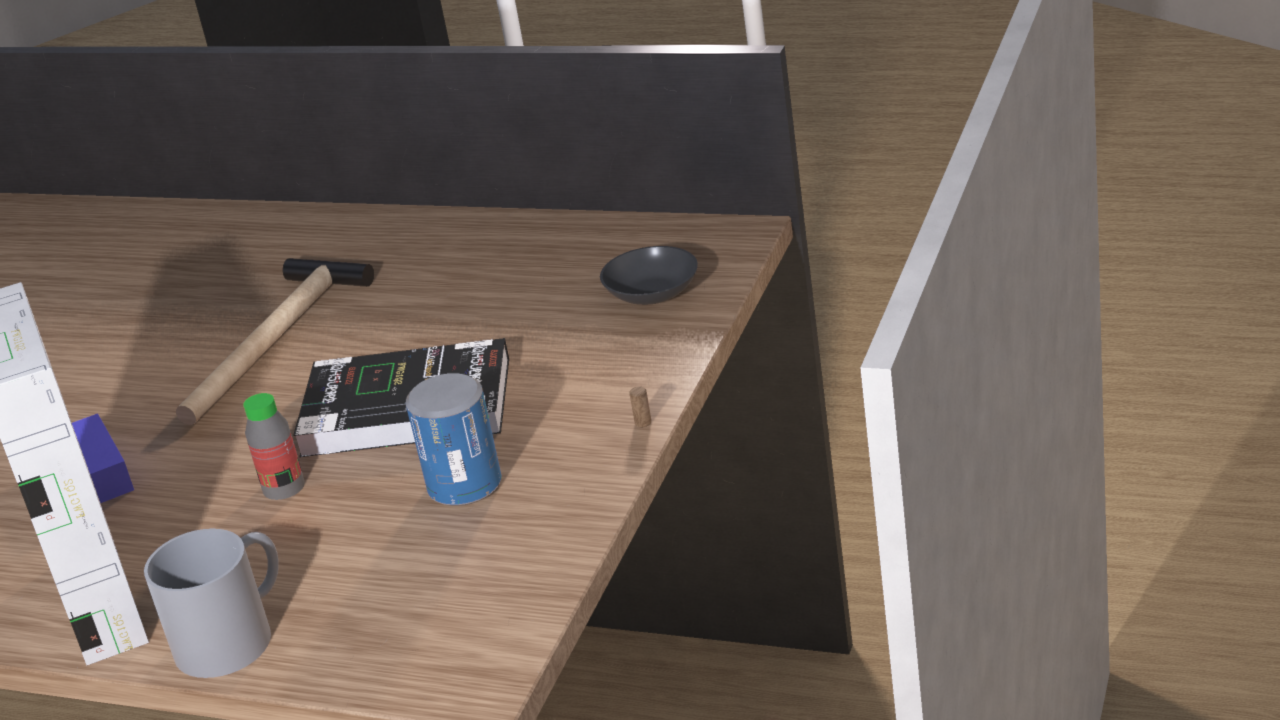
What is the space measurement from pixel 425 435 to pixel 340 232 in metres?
0.649

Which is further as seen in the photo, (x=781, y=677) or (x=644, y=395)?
(x=781, y=677)

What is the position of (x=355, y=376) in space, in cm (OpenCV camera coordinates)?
(-30.1, 1.7, 207.8)

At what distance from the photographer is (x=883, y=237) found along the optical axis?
3611 millimetres

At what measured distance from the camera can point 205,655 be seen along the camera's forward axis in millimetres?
1713

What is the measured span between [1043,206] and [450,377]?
0.584m

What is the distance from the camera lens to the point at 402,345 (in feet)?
7.136

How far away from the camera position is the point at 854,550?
283.6 cm

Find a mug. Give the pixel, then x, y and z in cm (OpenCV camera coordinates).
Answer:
(216,609), at (-36.5, 21.5, 169.2)

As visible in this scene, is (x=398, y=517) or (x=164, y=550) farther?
(x=398, y=517)

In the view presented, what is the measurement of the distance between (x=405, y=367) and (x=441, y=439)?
0.246 meters

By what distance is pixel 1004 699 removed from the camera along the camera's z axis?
177.4 centimetres

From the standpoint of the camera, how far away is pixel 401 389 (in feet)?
6.698

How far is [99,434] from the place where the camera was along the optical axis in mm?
2035

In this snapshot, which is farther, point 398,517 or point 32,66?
point 32,66

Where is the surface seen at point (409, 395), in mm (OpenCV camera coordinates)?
(-220, 34, 1869)

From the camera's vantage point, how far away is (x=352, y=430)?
1994 mm

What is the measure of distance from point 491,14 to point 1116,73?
5.236ft

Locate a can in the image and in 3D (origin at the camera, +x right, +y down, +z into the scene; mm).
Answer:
(454, 439), at (-175, 75, 1850)
